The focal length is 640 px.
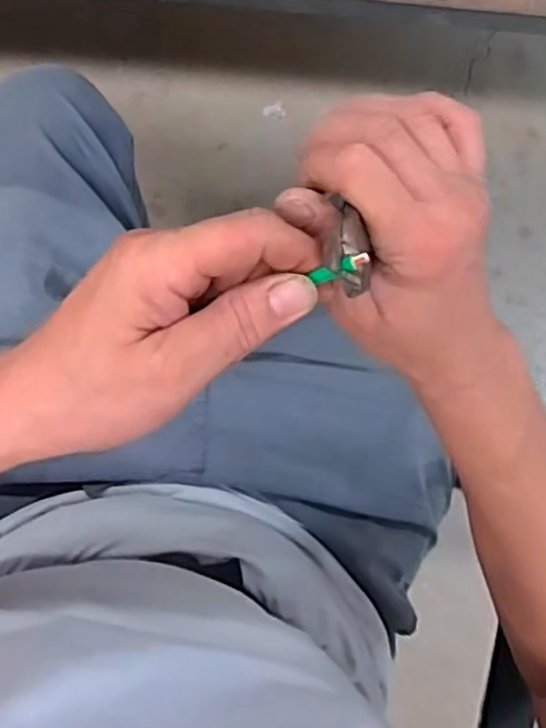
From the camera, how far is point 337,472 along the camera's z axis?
53.8cm

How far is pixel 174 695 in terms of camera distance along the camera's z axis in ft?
1.09

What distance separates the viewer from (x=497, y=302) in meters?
1.12

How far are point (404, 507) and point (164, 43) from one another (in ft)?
2.67

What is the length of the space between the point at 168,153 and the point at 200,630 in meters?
0.81

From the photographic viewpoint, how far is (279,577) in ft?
1.52

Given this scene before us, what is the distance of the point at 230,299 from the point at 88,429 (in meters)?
0.07

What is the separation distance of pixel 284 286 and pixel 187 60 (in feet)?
2.90

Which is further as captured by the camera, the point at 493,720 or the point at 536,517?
the point at 493,720

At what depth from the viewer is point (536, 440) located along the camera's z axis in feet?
1.17

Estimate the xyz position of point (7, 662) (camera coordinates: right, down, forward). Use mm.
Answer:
(-118, 124, 309)

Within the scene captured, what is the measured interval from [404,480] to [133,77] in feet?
2.57

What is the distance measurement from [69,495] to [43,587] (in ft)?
0.35

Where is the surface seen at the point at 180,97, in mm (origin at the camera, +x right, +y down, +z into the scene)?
(-155, -448, 996)

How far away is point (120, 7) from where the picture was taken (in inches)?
37.67

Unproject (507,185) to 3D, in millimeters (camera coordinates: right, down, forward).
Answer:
(386, -306, 1069)

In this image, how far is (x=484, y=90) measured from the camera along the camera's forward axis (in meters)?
1.06

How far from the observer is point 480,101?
3.477 feet

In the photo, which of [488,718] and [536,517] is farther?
[488,718]

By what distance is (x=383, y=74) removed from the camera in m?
0.98
